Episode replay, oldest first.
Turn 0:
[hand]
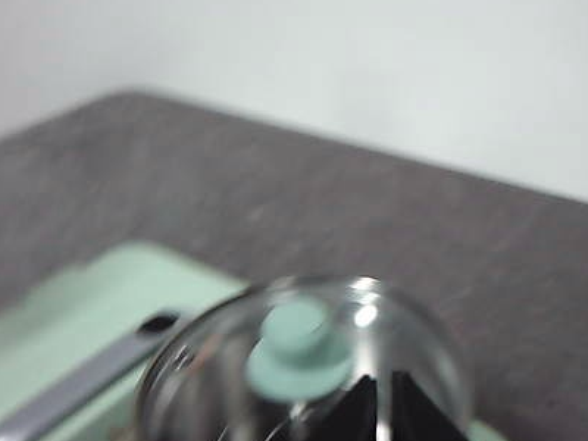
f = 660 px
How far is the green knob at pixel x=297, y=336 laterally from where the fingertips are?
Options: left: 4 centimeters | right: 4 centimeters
left: 4 centimeters
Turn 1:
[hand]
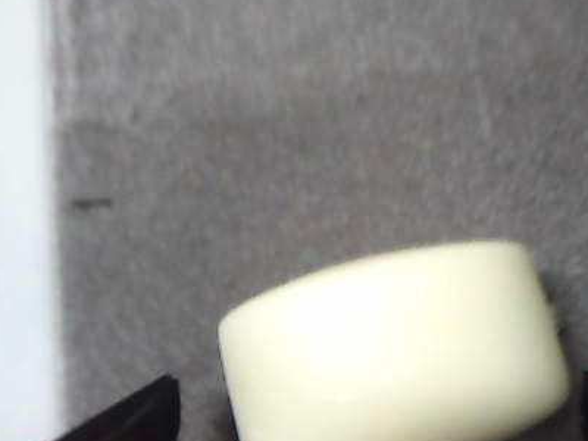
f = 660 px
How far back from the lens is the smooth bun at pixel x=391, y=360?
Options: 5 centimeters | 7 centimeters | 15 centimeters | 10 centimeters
10 centimeters
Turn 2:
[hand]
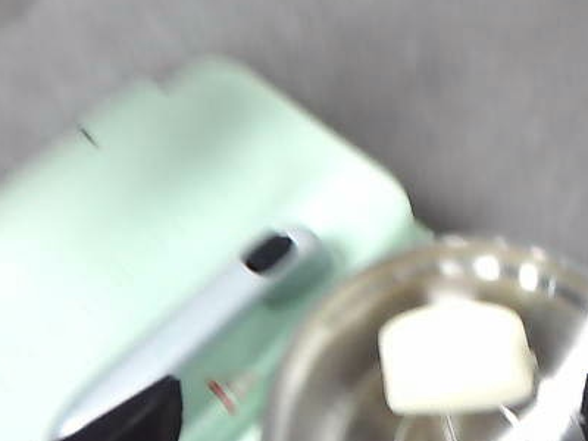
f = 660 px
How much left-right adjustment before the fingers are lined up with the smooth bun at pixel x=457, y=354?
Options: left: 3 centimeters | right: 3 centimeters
right: 3 centimeters
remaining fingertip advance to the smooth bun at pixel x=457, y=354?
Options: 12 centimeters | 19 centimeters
12 centimeters
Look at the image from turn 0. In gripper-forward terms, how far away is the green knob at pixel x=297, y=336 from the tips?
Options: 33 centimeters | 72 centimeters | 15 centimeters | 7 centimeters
15 centimeters
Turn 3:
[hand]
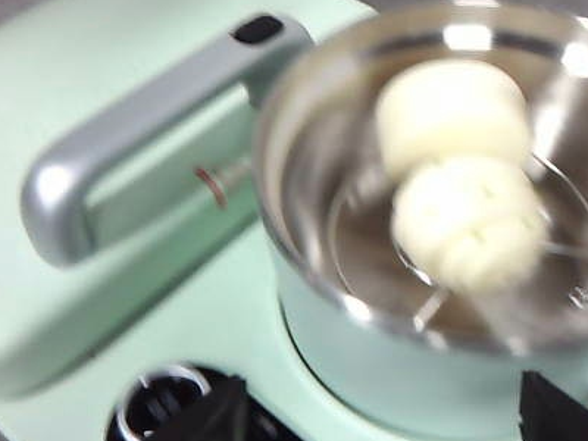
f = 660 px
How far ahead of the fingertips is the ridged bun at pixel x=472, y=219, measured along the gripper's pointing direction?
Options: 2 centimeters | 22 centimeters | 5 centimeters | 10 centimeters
10 centimeters
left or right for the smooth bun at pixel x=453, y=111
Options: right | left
right
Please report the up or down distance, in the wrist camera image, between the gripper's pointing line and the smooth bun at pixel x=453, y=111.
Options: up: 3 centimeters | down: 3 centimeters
up: 3 centimeters
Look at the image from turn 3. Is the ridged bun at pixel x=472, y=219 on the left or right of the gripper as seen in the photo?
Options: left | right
right
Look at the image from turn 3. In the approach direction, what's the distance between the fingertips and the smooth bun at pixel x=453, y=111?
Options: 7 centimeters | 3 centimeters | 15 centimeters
15 centimeters
